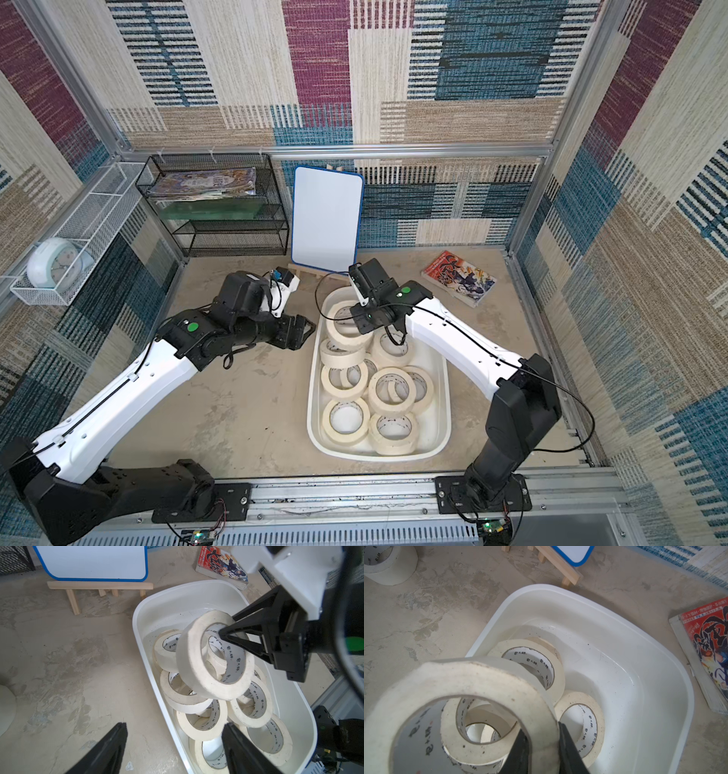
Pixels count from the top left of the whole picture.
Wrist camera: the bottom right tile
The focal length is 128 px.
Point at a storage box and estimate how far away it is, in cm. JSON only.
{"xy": [630, 668], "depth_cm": 27.5}
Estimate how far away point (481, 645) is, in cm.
20.0
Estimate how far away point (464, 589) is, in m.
0.307
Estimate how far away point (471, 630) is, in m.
0.295
